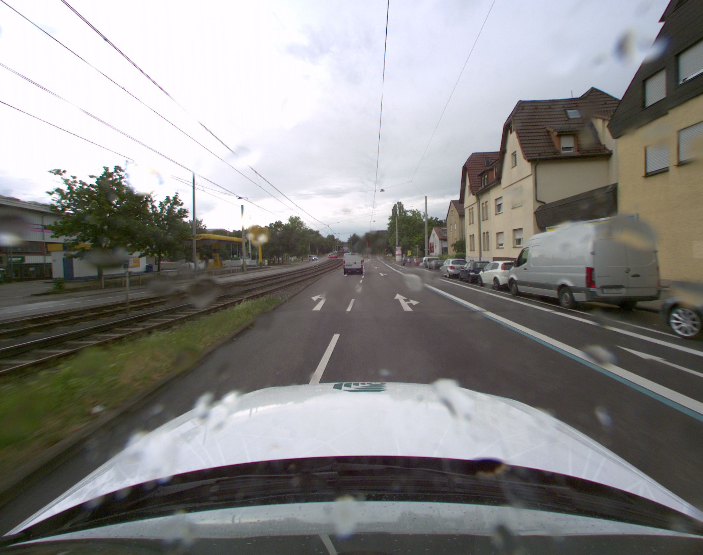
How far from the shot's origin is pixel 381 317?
860 centimetres

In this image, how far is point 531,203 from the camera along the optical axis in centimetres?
2279

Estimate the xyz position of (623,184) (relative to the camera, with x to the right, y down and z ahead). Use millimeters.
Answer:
(12653, -4286, 14568)

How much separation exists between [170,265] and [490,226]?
5015cm

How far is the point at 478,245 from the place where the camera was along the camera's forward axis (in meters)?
35.9

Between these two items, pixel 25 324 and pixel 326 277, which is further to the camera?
pixel 326 277

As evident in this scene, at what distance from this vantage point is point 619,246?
8853 mm

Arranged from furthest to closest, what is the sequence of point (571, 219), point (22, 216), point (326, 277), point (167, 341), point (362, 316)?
1. point (22, 216)
2. point (326, 277)
3. point (571, 219)
4. point (362, 316)
5. point (167, 341)

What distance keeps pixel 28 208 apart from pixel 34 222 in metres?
2.71

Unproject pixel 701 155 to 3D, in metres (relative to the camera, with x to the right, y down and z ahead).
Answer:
(12.10, -4.16, 10.75)

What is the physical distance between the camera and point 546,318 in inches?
321

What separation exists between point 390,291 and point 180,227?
24.8 meters

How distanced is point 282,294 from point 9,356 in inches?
364

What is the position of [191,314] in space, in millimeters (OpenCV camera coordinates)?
(-4562, 1021, 9326)

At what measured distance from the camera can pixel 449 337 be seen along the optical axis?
256 inches

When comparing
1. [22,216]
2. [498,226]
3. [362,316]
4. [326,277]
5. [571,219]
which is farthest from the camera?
[22,216]

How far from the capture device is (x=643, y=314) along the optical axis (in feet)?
28.5

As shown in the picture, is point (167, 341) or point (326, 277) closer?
point (167, 341)

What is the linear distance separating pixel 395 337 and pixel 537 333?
2.95 m

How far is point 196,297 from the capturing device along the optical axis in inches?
614

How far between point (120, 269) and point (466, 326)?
384 inches

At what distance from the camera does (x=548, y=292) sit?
1112 cm
